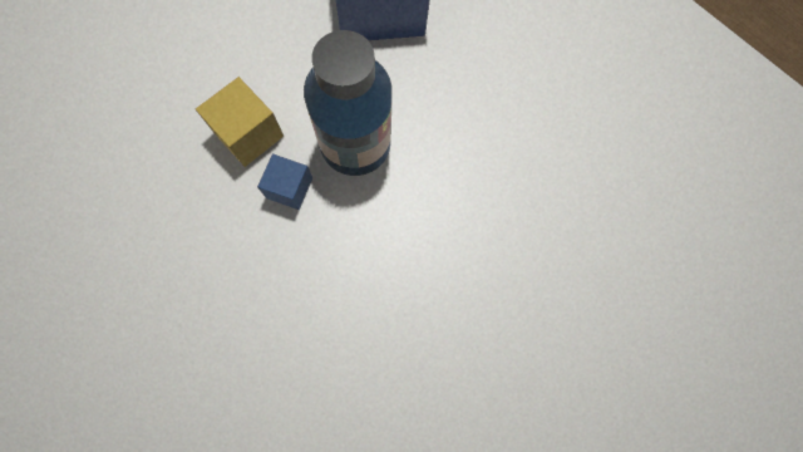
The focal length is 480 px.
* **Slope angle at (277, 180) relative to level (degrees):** 0°
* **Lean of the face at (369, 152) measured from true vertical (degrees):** 0°
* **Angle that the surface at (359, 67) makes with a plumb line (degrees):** 90°
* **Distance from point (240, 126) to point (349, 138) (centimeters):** 7 centimetres
